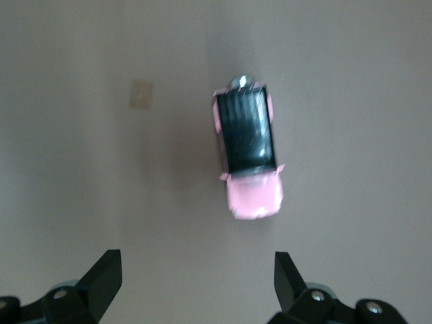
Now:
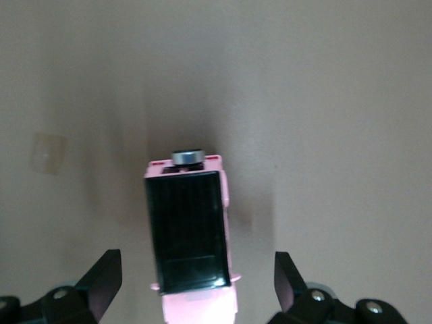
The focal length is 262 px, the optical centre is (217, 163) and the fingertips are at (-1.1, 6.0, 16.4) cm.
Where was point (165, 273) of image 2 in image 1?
[232, 158]
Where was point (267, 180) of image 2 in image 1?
[301, 104]
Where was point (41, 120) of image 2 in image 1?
[135, 71]
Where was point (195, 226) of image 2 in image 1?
[251, 123]
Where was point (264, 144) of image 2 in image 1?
[298, 75]
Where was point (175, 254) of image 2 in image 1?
[238, 145]
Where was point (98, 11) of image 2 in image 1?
out of view
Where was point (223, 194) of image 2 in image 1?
[269, 107]
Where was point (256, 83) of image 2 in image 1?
[290, 27]
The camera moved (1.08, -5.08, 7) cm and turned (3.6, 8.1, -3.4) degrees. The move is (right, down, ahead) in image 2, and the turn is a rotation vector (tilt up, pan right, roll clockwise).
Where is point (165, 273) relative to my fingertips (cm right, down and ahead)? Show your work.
In image 1: (232, 158)
Lens distortion: small
With the camera's turn undone = (232, 158) rotated by (-3.6, -8.1, 3.4) degrees = (195, 174)
Shift in y = 174 - 273 = -99 px
Pixels from centre = 174 - 163 = 11 px
Depth = (focal length * move down - pixels from centre * move ahead) / shift = (262 * (-5.08) - 11 * 7) / (-99) = (-1330.96 - 77) / (-99) = -1407.96 / (-99) = 14.2 cm
Right of the camera = (x - centre x) * depth / focal length = (165 - 217) * 14.2 / 262 = -2.8 cm
Down from the camera = (y - centre y) * depth / focal length = (273 - 163) * 14.2 / 262 = 6.0 cm
From the fingertips = (right, down, depth) - fingertips = (-2.8, 6.0, 14.2) - (-1.1, 6.0, 16.4) = (-1.7, 0.0, -2.2) cm
Would the fingertips close on that exact spot? yes
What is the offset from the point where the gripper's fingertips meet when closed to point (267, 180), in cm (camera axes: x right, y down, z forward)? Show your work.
In image 1: (301, 104)
Lens distortion: small
With the camera's turn undone = (301, 104) rotated by (-3.6, -8.1, 3.4) degrees = (264, 127)
Shift in y = 127 - 180 = -53 px
Pixels from centre = 127 - 163 = -36 px
Depth = (focal length * move down - pixels from centre * move ahead) / shift = (262 * (-5.08) - (-36) * 7) / (-53) = (-1330.96 - (-252)) / (-53) = -1078.96 / (-53) = 20.4 cm
Right of the camera = (x - centre x) * depth / focal length = (267 - 217) * 20.4 / 262 = 3.9 cm
Down from the camera = (y - centre y) * depth / focal length = (180 - 163) * 20.4 / 262 = 1.3 cm
From the fingertips = (right, down, depth) - fingertips = (3.9, 1.3, 20.4) - (-1.1, 6.0, 16.4) = (5.0, -4.7, 4.0) cm
Would the fingertips close on that exact spot? no
